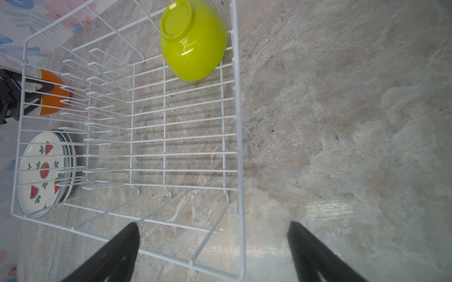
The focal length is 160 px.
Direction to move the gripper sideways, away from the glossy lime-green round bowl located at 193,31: right.
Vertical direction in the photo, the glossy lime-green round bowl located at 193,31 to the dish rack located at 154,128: down.
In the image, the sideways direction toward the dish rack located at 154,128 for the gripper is left.
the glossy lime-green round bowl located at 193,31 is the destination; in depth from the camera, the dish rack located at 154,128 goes closer
